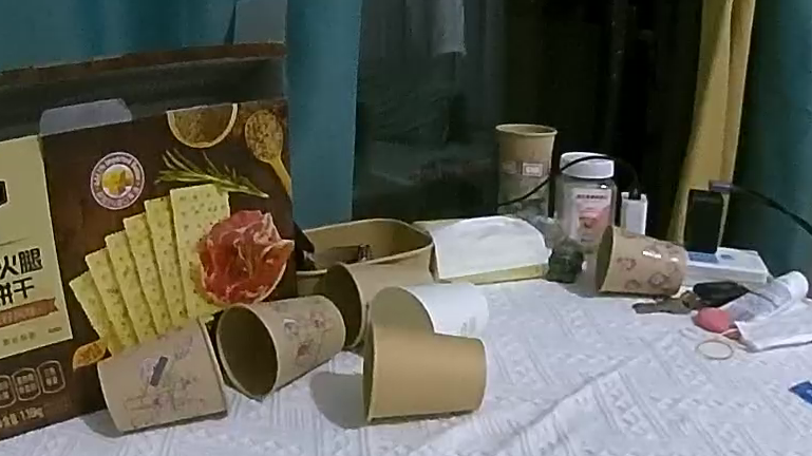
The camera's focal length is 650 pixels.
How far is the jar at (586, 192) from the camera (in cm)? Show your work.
Actual span ≈ 11.3 cm
Edge pixels: (586, 152), (586, 248)
Apparent span = 248 - 152 = 96 px
Depth = focal length · actual span / apparent span = 650 · 11.3 / 96 = 76.5 cm
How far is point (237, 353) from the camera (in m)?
0.488
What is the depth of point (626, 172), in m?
1.219
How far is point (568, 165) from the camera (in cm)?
73.8
